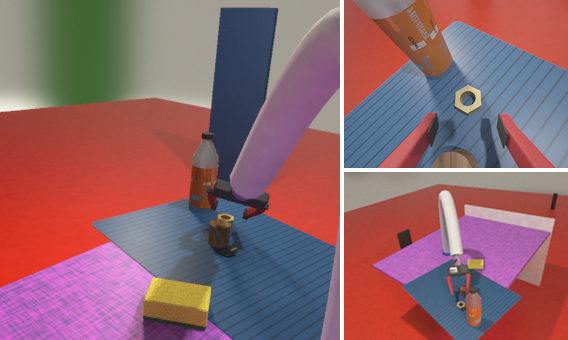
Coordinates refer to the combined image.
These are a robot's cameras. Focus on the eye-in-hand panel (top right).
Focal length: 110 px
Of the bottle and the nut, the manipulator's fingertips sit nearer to the nut.
